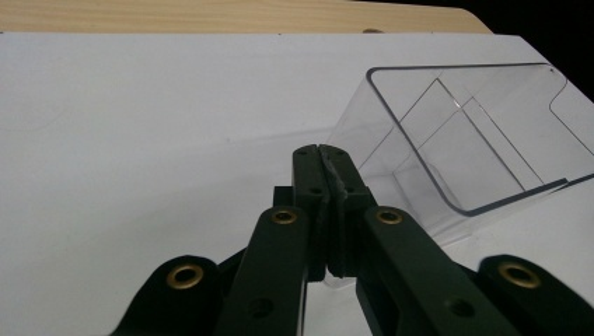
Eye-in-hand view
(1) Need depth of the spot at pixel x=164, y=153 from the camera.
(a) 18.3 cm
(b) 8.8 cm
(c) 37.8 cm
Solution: (a) 18.3 cm
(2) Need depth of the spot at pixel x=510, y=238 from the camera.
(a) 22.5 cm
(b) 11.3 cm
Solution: (a) 22.5 cm
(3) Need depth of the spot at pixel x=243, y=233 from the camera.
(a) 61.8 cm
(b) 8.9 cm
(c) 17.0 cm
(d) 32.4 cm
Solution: (c) 17.0 cm
